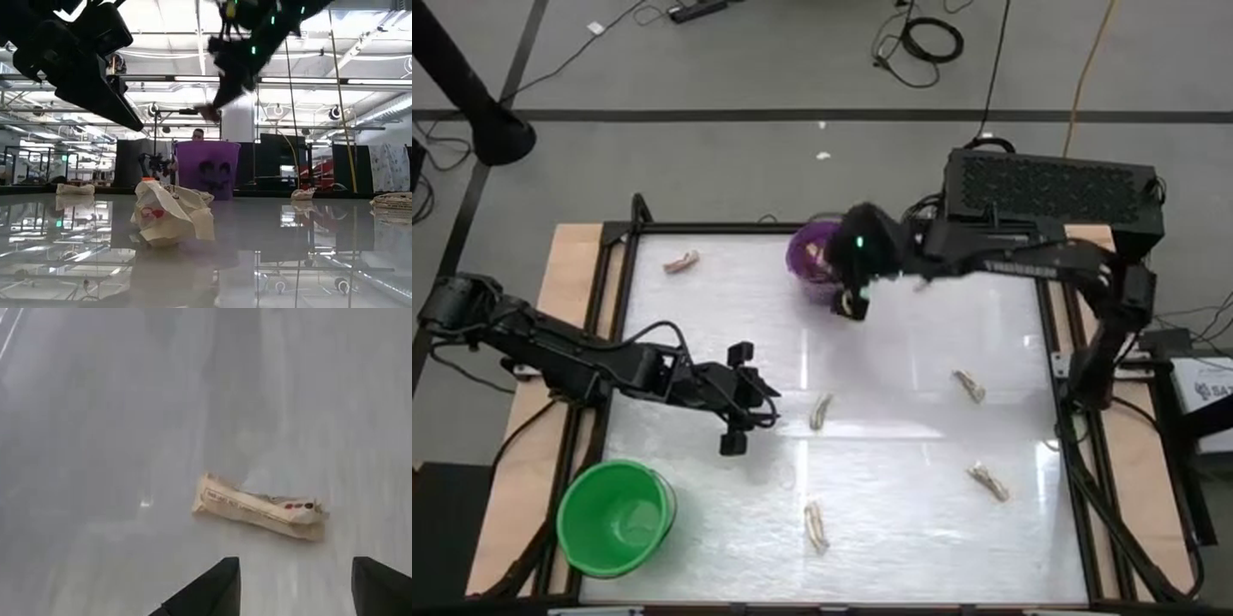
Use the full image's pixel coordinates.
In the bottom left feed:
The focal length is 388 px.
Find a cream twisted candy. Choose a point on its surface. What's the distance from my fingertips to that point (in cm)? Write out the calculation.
Where the fingertips would meet: pixel (297, 581), depth ≈ 11.0 cm
Cream twisted candy: pixel (259, 509), depth ≈ 19.9 cm
Forward = object depth - fingertip depth = 19.9 - 11.0 = 8.9 cm
Right of the fingertips ≈ -1.1 cm
Down from the fingertips ≈ -2.1 cm
Straight-line distance = √(forward² + right² + down²) = √(8.9² + (-1.1)² + (-2.1)²) = 9.2 cm
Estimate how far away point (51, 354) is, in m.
0.300
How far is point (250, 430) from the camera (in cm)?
24.8
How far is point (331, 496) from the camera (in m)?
0.221
